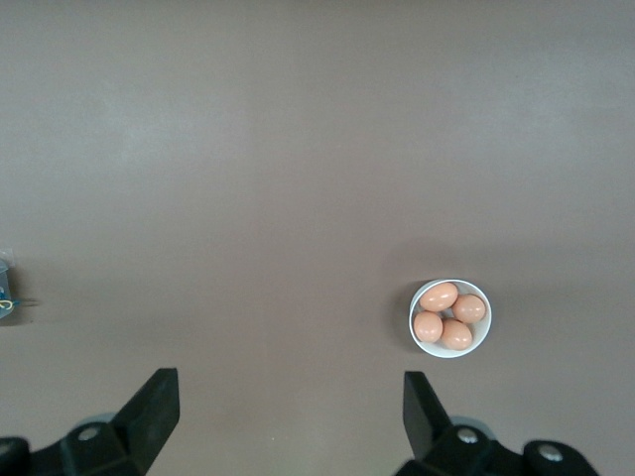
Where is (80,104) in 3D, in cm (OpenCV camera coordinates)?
(-34.1, -19.3, 54.3)

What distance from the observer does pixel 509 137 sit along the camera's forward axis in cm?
55.0

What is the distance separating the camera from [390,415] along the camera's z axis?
2.053 ft

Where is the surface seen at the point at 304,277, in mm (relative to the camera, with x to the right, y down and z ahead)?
(-24, 57, 586)

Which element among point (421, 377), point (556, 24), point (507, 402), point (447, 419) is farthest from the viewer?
point (507, 402)

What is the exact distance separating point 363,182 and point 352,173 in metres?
0.022

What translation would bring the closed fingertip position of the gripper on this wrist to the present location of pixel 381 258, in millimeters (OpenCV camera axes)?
(104, -31, 418)

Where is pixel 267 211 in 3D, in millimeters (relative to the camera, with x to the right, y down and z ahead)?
(-78, -41, 569)

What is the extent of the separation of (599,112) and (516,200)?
0.167 metres

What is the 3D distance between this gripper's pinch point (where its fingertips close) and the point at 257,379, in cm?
48.9

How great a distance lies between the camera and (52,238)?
0.576 meters

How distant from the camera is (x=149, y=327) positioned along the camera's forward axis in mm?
601

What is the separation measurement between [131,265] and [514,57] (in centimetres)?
63.4

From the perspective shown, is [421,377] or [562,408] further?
[562,408]

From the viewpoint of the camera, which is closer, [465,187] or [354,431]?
[465,187]

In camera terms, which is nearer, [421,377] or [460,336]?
[421,377]

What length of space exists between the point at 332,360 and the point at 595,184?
476 mm

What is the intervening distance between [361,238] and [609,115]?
0.395 meters

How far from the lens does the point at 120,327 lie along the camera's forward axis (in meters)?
0.601

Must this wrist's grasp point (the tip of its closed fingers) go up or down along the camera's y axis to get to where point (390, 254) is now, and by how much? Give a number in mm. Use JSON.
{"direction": "up", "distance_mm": 37}

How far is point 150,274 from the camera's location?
1.923ft

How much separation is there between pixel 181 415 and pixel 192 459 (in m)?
0.084

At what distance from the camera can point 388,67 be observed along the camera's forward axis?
534mm

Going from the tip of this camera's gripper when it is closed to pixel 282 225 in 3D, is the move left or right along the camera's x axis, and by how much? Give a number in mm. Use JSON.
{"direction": "left", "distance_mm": 45}

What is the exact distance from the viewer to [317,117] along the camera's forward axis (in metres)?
0.546

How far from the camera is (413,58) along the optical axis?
53.2cm

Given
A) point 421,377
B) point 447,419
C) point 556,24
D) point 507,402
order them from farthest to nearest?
1. point 507,402
2. point 556,24
3. point 421,377
4. point 447,419
